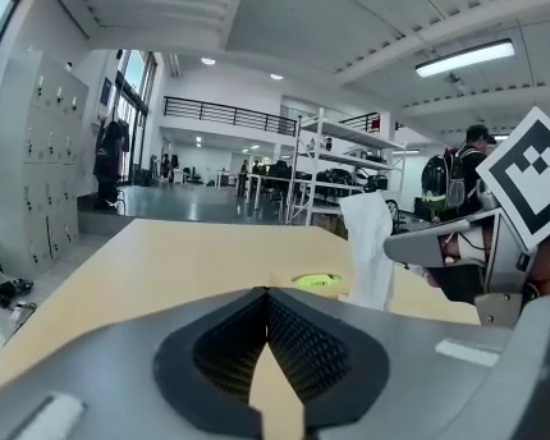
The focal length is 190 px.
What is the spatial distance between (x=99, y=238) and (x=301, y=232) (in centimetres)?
250.5

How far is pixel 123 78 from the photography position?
8.824 ft

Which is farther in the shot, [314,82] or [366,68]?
[314,82]

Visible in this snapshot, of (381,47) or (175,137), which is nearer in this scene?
(381,47)

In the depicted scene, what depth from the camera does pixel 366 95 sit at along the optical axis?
2885 mm

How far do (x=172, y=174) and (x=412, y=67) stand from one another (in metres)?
5.397

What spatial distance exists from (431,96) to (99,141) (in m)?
5.466

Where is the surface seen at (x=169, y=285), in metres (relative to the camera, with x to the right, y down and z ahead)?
(-0.220, 0.144, 0.372)

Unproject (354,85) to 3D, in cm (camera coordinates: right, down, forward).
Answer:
(142.2, -230.0, 274.2)

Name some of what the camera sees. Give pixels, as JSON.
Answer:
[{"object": "tissue", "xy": [372, 251]}]

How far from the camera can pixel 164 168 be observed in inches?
173.35

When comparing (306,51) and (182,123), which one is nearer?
(306,51)

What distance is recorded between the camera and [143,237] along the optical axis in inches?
22.61

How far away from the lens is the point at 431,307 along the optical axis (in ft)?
1.290

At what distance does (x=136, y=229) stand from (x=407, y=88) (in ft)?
13.365

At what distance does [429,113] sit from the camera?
9.373 feet

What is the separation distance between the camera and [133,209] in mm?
2457

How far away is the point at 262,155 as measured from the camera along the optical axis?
523.7 cm
